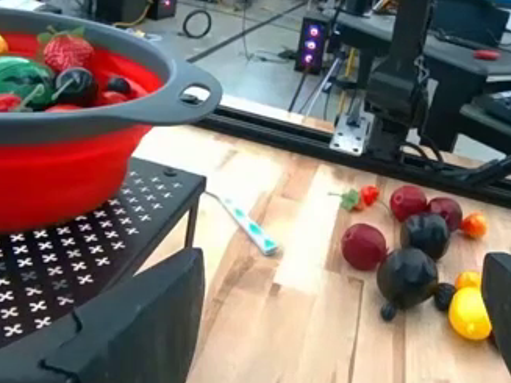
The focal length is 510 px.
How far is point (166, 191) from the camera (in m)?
0.318
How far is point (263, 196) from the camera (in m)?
0.610
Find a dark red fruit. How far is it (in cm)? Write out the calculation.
Pixel: (363, 241)
Opposite edges: (348, 262), (379, 231)
Size in pixels = sqrt((379 - 348)**2 + (262 - 231)**2) = 44 px
Real size ~ 4.6 cm
Depth = focal length * real size / size in pixels = 510 * 4.6 / 44 = 53.3 cm
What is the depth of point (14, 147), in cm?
20.2
